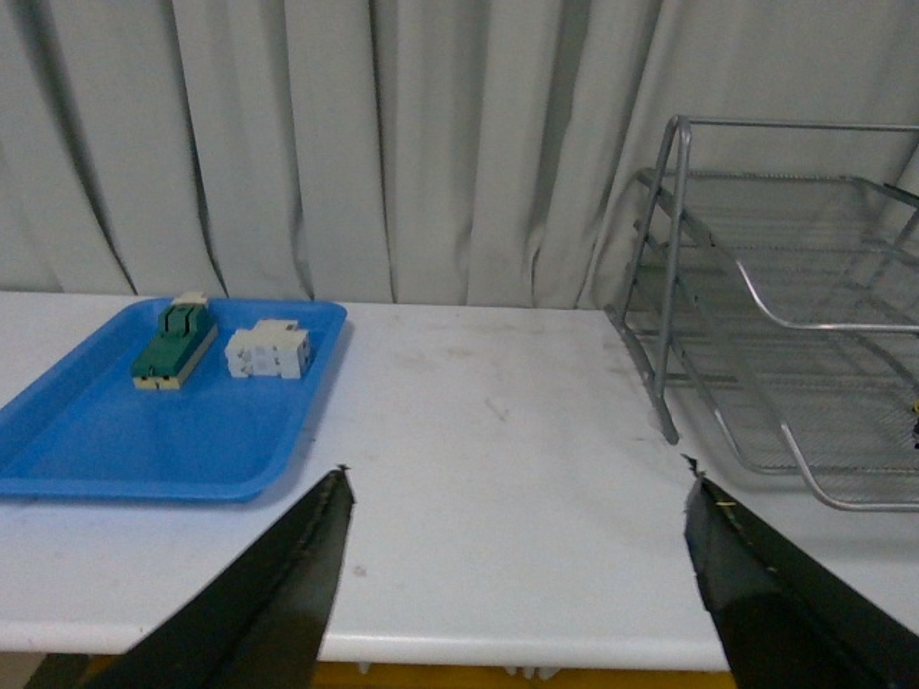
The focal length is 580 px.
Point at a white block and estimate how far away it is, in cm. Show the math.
Position in the image: (269, 352)
Opposite edges: (226, 349), (310, 349)
Apparent size = 310 − 226 = 84 px
Physical size ≈ 8.3 cm
Depth = focal length × physical size ÷ apparent size = 580 × 8.3 ÷ 84 = 57.3 cm
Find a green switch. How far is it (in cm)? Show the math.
Position in the image: (174, 343)
Opposite edges: (156, 334), (198, 360)
Apparent size = √((198 − 156)² + (360 − 334)²) = 49 px
Physical size ≈ 5.1 cm
Depth = focal length × physical size ÷ apparent size = 580 × 5.1 ÷ 49 = 60.4 cm
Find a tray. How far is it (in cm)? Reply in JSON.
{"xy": [101, 447], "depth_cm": 49.6}
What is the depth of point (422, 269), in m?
0.716
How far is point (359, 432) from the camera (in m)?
0.521
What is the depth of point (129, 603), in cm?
36.5
